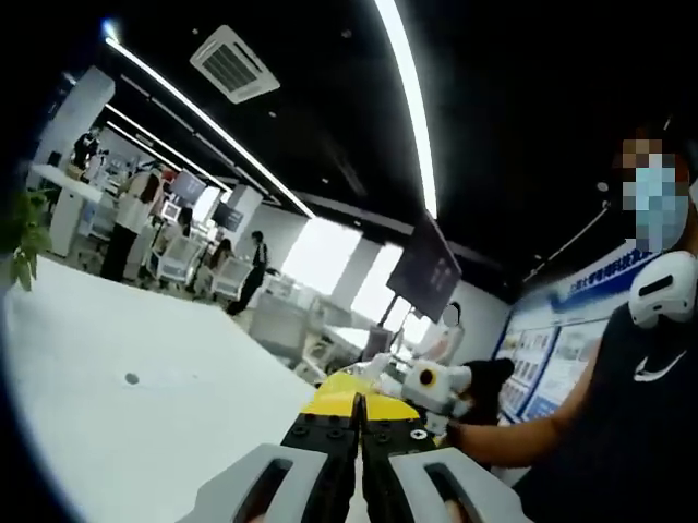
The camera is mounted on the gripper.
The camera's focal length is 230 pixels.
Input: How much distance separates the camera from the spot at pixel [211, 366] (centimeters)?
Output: roughly 59.7 cm
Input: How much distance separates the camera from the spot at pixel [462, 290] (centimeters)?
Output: roughly 425.6 cm
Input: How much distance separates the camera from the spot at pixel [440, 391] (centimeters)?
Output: roughly 26.2 cm
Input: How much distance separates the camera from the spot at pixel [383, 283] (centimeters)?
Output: roughly 487.0 cm
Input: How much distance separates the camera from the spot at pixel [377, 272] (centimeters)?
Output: roughly 495.6 cm
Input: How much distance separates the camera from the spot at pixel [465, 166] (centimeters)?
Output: roughly 205.6 cm
